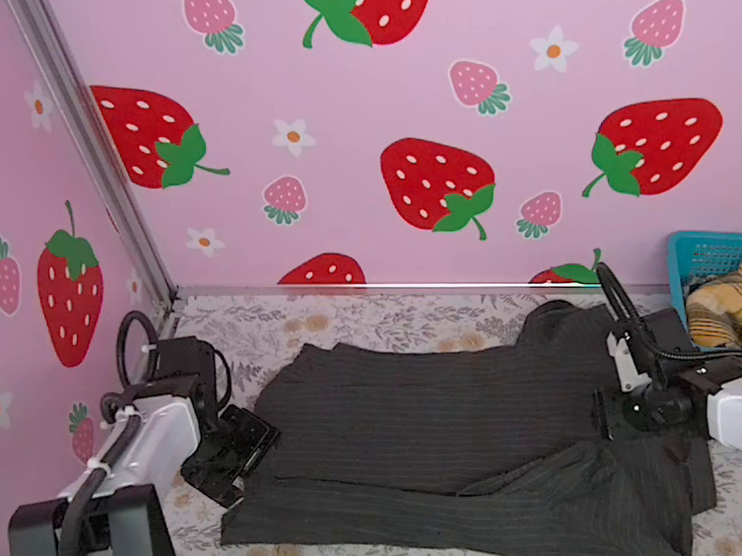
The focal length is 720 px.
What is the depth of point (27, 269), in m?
0.889
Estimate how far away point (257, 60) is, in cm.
96.3
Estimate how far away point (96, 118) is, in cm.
100.2
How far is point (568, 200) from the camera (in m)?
1.144
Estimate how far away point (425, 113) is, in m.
1.023
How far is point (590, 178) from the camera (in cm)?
110.9
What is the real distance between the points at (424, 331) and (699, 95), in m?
0.543
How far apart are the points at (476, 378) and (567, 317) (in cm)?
18.0
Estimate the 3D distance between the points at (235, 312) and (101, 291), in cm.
20.6
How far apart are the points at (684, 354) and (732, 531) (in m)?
0.330
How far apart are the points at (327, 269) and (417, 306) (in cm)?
17.6
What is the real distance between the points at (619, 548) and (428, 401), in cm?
35.6
